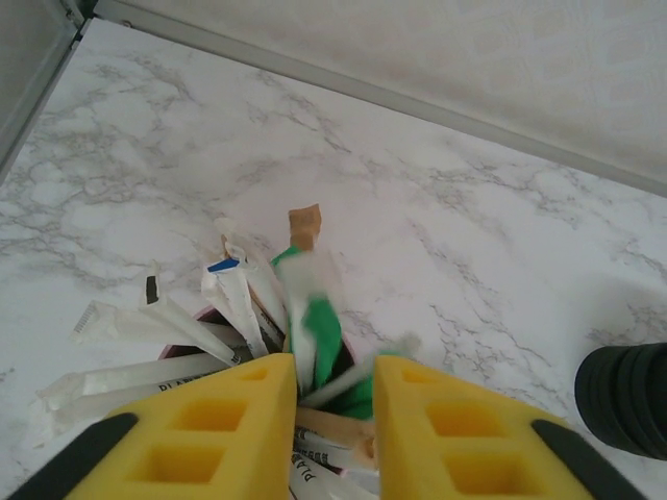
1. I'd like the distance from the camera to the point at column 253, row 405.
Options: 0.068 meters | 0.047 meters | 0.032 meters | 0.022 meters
0.068 meters
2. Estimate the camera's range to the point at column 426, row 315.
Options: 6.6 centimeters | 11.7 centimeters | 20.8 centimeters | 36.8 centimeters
36.8 centimeters
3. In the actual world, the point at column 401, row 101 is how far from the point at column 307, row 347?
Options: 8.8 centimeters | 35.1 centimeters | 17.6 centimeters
35.1 centimeters
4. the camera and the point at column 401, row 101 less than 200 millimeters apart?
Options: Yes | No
No
